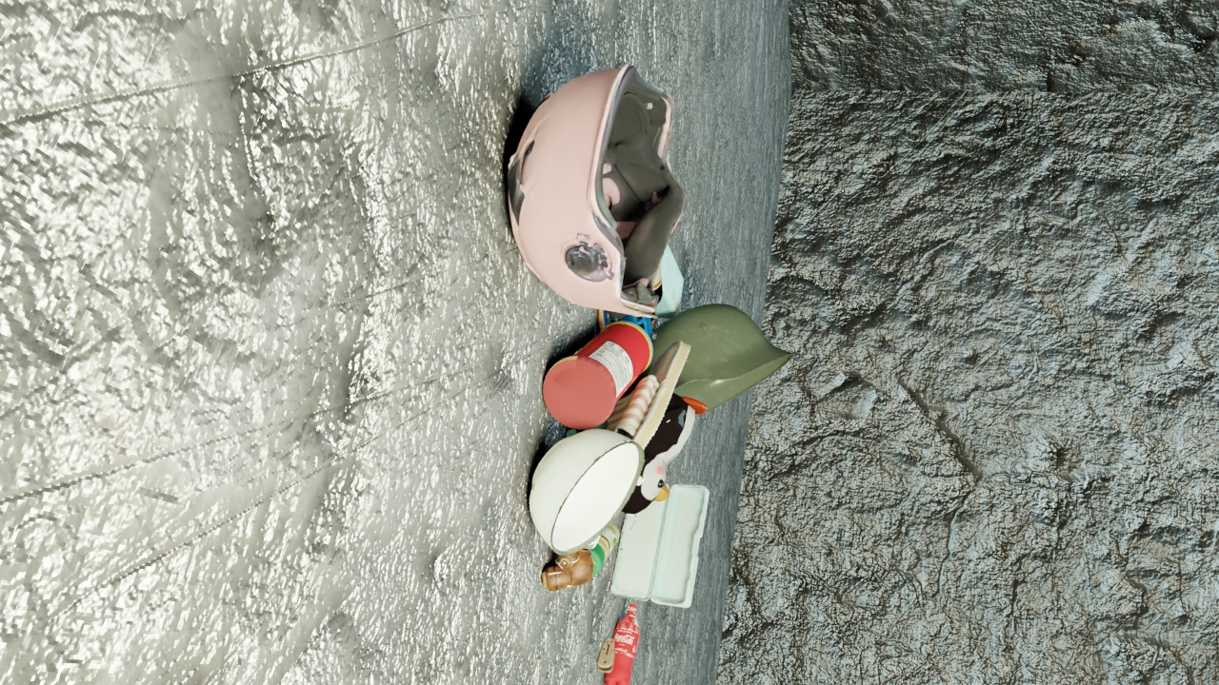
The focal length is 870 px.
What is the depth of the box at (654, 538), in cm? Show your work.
Edge pixels: (675, 484), (655, 603)
Physical size parallel to the image plane ≈ 19.7 cm
Apparent size = √((675 − 655)² + (603 − 484)²) = 121 px
Depth = focal length × physical size ÷ apparent size = 870 × 19.7 ÷ 121 = 141.6 cm
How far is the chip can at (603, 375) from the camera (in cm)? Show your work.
Edge pixels: (633, 323), (558, 422)
Physical size parallel to the image plane ≈ 15.5 cm
Apparent size = √((633 − 558)² + (422 − 323)²) = 124 px
Depth = focal length × physical size ÷ apparent size = 870 × 15.5 ÷ 124 = 108.8 cm
